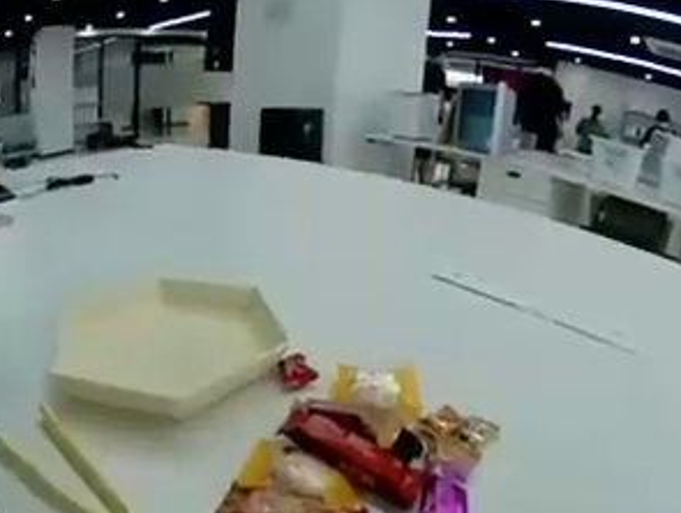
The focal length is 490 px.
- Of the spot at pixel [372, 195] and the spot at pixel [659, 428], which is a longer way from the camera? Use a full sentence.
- Between the spot at pixel [372, 195] and the spot at pixel [659, 428], the one lying at greater depth is the spot at pixel [372, 195].
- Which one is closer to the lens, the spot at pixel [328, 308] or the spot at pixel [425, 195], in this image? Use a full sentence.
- Comparing how far the spot at pixel [328, 308] and the spot at pixel [425, 195] are from the camera, the nearer is the spot at pixel [328, 308].
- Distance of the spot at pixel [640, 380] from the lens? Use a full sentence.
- From where the picture was taken, the spot at pixel [640, 380] is about 0.428 m away.
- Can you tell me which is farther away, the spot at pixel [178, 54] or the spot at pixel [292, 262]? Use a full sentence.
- Measured from the camera, the farther of the spot at pixel [178, 54] and the spot at pixel [292, 262] is the spot at pixel [178, 54].
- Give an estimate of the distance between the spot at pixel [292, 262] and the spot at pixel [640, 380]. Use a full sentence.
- Measured in 3D, the distance from the spot at pixel [292, 262] to the spot at pixel [640, 380] is 0.464 m.
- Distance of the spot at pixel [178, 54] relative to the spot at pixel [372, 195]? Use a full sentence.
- The spot at pixel [372, 195] and the spot at pixel [178, 54] sit about 6.271 m from each other.
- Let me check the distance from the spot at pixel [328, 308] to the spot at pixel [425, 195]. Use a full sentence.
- The segment joining the spot at pixel [328, 308] and the spot at pixel [425, 195] has a length of 0.746 m.
